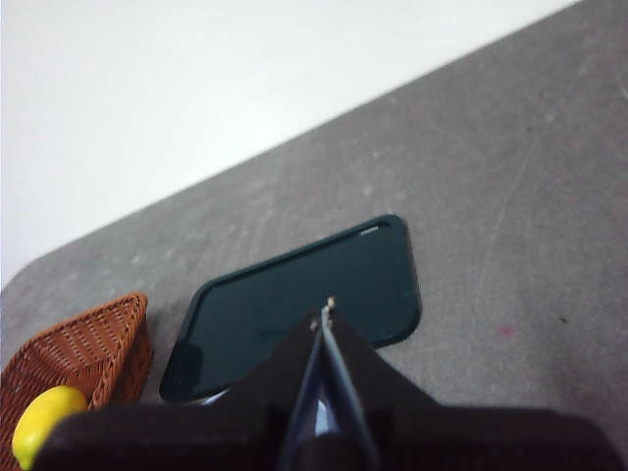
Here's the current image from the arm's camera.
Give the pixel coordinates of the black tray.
(295, 305)
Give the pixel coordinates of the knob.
I can't spot any knob.
